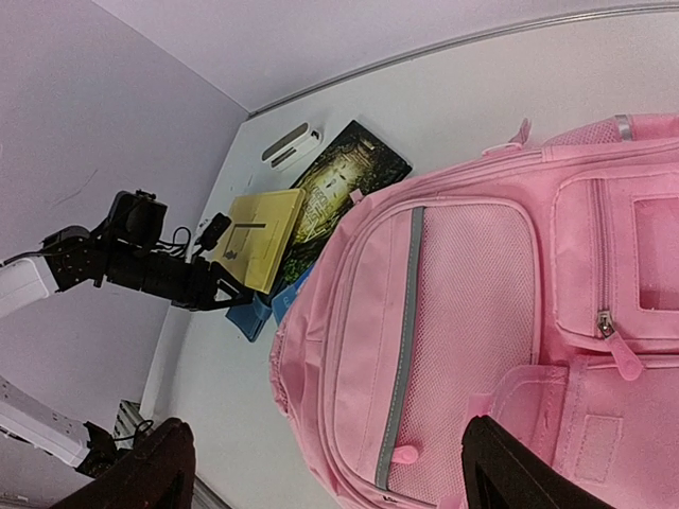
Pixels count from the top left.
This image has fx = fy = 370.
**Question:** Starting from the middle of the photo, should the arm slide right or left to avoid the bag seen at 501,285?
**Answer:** left

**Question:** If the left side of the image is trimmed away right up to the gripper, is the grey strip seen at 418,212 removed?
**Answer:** no

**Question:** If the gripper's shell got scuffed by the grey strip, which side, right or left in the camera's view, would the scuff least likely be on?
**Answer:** left

